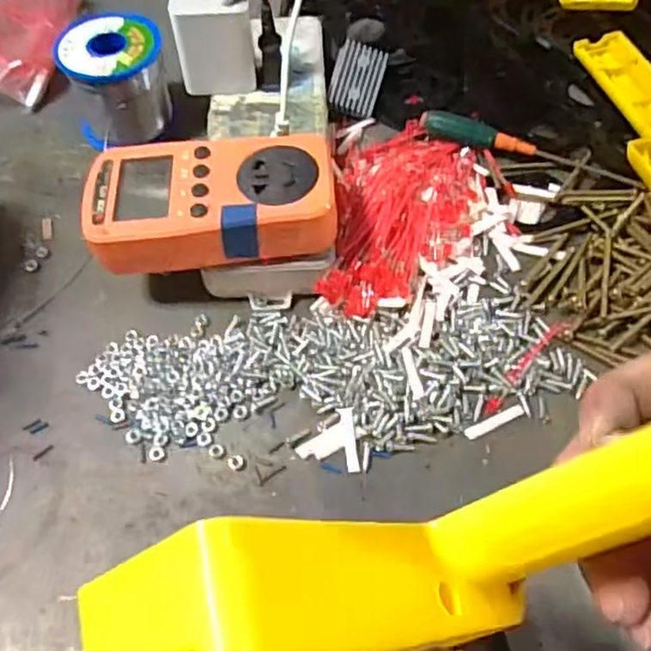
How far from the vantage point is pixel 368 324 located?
13.97 inches

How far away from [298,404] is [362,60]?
25.0cm

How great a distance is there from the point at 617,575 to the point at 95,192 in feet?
0.951

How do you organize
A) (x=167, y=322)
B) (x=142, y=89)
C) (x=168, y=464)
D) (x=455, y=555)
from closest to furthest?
(x=455, y=555)
(x=168, y=464)
(x=167, y=322)
(x=142, y=89)

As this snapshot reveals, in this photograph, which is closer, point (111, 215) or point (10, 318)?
point (111, 215)

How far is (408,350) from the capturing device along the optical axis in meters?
0.345

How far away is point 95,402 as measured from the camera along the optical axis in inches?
13.43

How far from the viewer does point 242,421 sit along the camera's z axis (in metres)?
0.334

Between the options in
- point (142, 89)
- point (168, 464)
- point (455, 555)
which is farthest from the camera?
point (142, 89)

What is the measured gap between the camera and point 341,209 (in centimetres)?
37.2

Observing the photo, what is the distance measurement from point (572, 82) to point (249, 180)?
27.0 cm

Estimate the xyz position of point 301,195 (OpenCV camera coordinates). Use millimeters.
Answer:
(-12, -66, 328)

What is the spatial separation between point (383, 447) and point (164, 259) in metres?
0.145

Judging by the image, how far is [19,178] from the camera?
430 mm

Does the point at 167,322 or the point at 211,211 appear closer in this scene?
the point at 211,211

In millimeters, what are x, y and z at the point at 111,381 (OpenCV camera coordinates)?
(-114, 30, 345)

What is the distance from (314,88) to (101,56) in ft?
0.437

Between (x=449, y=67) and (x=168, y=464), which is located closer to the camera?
(x=168, y=464)

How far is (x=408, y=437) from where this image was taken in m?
0.325

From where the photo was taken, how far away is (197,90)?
41.9cm

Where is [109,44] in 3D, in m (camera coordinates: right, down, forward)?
(-0.135, -0.176, 0.407)

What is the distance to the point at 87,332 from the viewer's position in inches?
14.40

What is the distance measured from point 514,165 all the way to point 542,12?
0.445 feet
